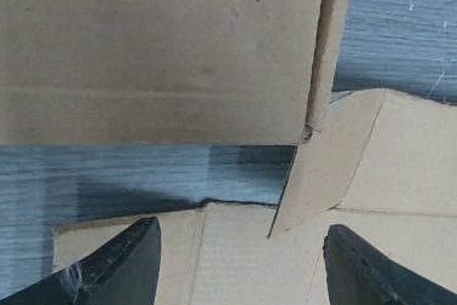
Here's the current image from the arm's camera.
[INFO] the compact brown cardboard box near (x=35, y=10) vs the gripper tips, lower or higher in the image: Higher
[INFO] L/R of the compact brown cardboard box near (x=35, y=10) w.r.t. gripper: Left
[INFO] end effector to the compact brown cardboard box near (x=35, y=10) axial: 0.005m
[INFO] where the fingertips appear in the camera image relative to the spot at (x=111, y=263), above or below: Above
